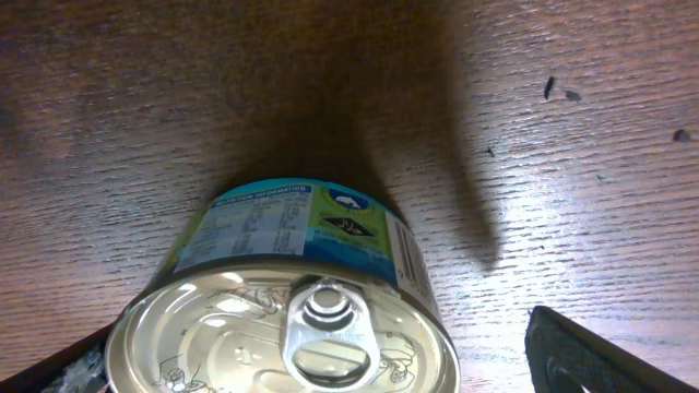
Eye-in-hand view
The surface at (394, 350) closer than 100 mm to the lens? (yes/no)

Yes.

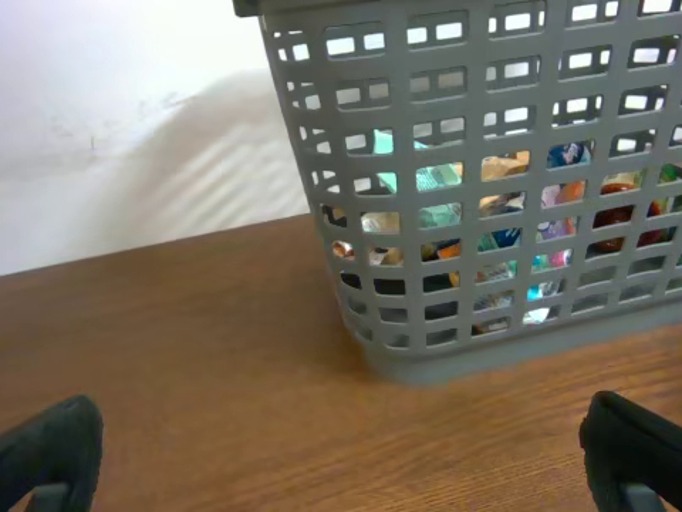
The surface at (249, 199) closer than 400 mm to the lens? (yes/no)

No.

